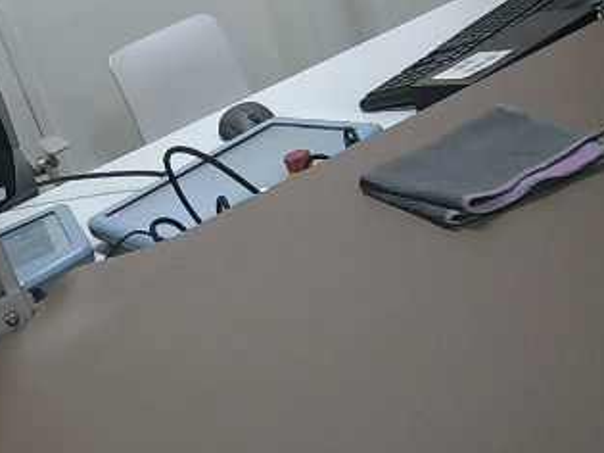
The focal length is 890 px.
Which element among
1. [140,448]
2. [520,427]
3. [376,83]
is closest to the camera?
[520,427]

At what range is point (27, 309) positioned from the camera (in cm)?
58.5

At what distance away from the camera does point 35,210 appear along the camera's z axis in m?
1.136

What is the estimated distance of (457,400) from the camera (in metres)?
0.384

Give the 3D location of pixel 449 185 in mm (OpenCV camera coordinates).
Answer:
(90, -25, 567)

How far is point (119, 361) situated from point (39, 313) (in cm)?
12.1

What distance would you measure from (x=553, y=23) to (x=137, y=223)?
0.504 metres

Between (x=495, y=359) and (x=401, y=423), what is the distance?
0.054m

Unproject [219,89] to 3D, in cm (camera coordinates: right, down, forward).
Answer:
(-21.3, -35.4, 230.5)

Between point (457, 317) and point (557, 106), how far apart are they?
28.4 centimetres

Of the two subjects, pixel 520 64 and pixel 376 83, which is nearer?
pixel 520 64

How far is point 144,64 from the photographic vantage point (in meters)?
2.216

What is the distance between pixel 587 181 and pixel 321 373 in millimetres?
215

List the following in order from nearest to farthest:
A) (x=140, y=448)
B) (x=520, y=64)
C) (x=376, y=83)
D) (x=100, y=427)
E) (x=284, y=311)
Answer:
(x=140, y=448) → (x=100, y=427) → (x=284, y=311) → (x=520, y=64) → (x=376, y=83)

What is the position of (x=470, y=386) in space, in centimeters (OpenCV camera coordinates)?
(7.1, 6.8, 39.1)

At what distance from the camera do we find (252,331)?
489mm

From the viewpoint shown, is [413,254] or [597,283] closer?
[597,283]

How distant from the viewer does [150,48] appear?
2231 mm

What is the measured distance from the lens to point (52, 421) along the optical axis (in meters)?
0.460

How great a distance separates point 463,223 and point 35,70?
223.7 cm

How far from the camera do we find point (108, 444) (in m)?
0.424

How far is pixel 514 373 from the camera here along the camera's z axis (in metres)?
0.391

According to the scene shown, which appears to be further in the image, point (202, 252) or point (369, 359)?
point (202, 252)
